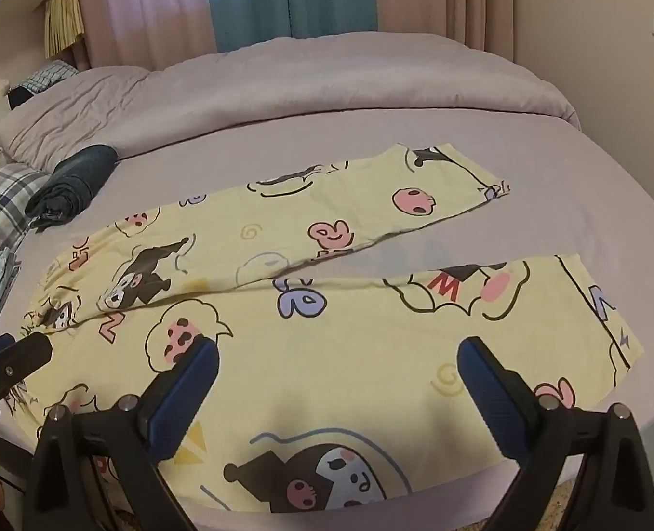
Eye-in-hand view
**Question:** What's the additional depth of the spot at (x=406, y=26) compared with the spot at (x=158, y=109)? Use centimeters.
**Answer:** 35.7

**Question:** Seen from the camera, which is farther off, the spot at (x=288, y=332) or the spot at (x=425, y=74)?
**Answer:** spot at (x=425, y=74)

